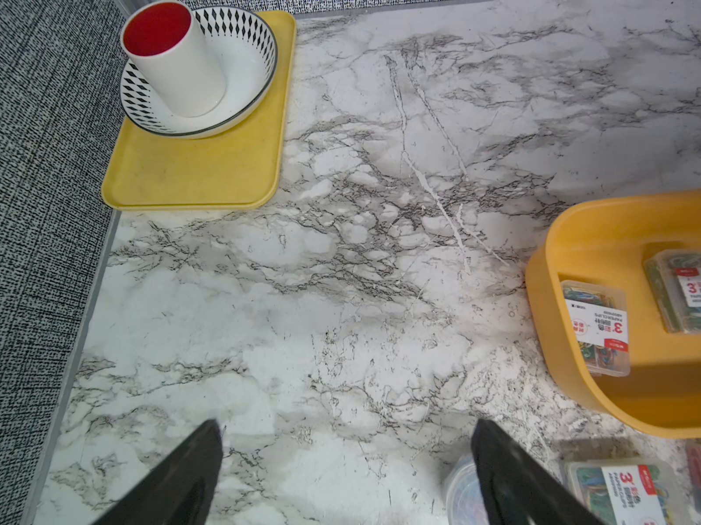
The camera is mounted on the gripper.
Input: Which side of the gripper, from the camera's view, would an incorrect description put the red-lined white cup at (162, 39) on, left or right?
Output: Right.
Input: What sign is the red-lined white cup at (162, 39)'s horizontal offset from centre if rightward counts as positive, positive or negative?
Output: Negative.
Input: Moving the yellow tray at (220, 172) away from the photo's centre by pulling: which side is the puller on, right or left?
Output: Left.
